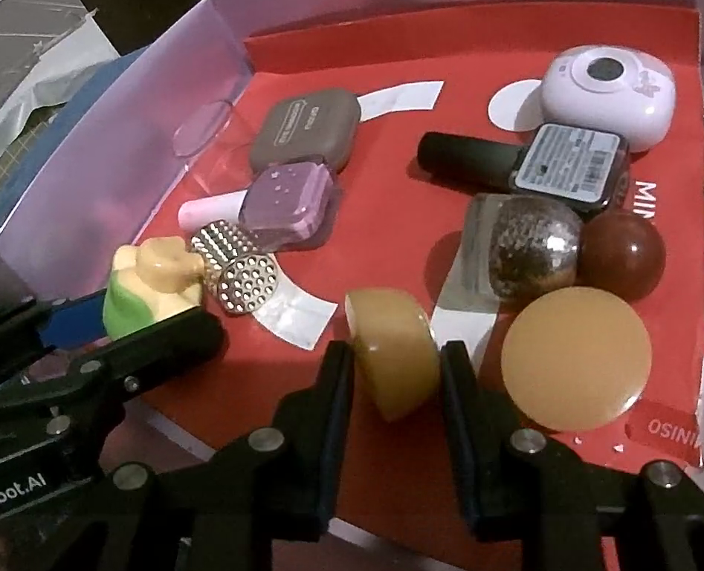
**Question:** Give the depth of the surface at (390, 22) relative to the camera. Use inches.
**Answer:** 8 inches

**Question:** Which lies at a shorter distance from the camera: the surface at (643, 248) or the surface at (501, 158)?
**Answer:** the surface at (643, 248)

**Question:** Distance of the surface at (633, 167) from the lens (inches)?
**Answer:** 5 inches

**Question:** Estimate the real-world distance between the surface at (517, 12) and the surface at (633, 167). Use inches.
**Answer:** 4 inches

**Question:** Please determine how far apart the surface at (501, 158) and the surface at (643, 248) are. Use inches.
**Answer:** 2 inches

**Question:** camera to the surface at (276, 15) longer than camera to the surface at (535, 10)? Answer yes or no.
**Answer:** yes

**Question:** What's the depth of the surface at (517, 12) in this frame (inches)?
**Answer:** 6 inches

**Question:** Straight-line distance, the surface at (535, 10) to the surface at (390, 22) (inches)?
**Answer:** 3 inches

